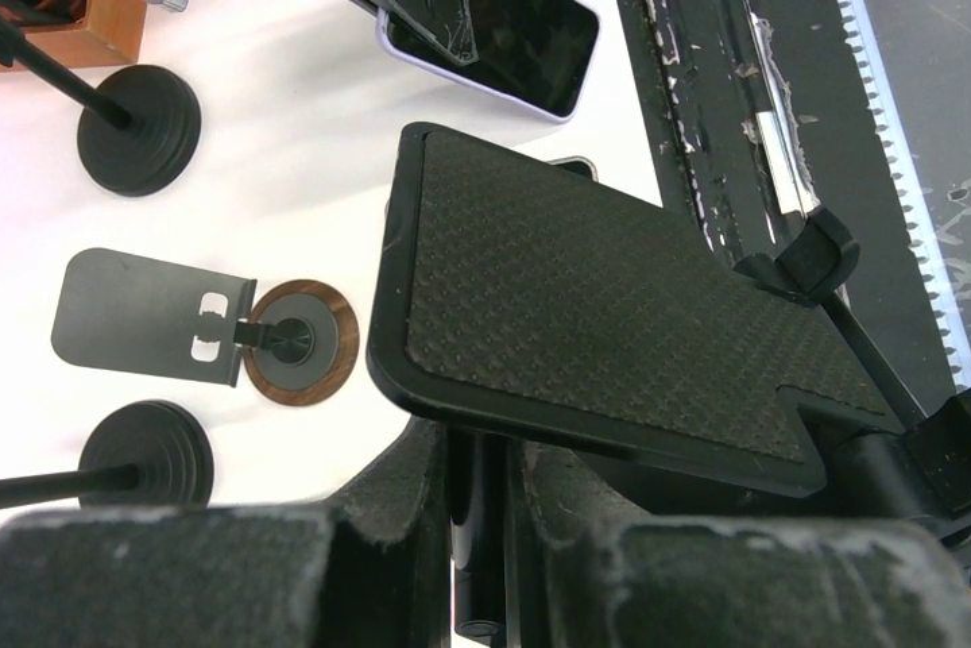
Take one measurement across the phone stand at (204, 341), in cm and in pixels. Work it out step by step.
Real span ≈ 6.7 cm
Edge pixels: (198, 381), (215, 273)
Span in pixels = √((215 − 198)² + (381 − 273)²) = 109 px
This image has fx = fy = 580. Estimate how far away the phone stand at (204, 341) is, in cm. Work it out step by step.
Depth = focal length × real span / span in pixels = 580 × 6.7 / 109 = 35.7 cm
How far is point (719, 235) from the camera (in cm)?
37.3
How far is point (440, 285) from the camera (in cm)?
7.8
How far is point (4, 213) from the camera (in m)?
0.52
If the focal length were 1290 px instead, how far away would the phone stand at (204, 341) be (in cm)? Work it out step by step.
Depth = focal length × real span / span in pixels = 1290 × 6.7 / 109 = 79.3 cm
